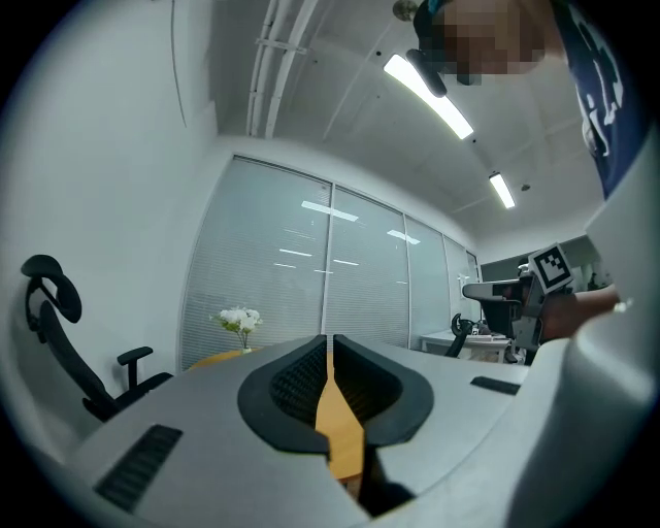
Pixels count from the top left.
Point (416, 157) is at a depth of 2.2m.
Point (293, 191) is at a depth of 1.4m.
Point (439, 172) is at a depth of 2.5m.
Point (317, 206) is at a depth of 1.5m.
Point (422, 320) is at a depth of 1.8m.
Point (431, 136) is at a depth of 1.8m.
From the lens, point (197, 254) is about 1.0m away.
